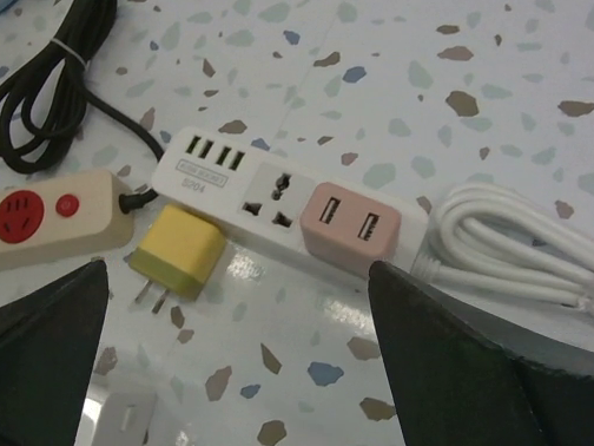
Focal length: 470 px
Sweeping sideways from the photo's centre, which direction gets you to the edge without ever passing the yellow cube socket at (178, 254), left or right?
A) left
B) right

B

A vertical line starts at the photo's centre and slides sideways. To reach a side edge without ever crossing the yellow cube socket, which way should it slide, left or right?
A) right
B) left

A

